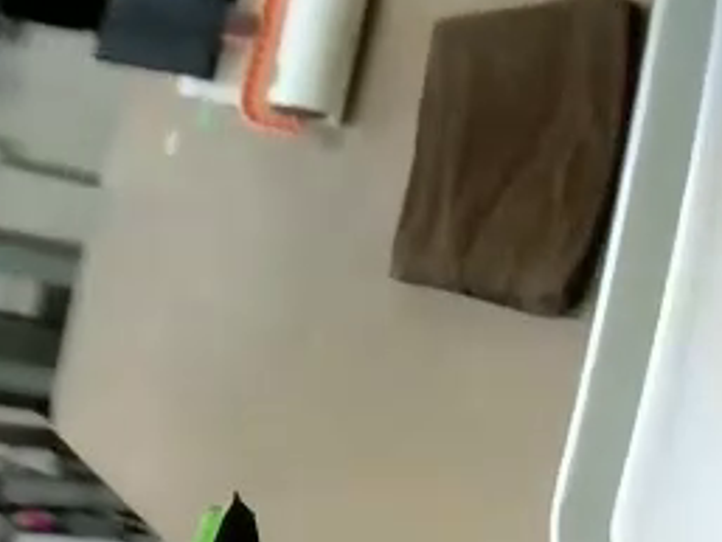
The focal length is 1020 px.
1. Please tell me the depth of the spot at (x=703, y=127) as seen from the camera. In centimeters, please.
43.9 centimeters
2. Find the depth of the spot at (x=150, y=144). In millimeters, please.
973 millimeters
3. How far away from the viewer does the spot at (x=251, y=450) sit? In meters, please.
0.713 meters
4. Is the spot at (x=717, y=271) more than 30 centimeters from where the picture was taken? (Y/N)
Y
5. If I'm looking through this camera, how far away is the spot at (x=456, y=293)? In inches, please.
22.0 inches
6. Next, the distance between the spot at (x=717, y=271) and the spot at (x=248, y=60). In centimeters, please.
36.2 centimeters
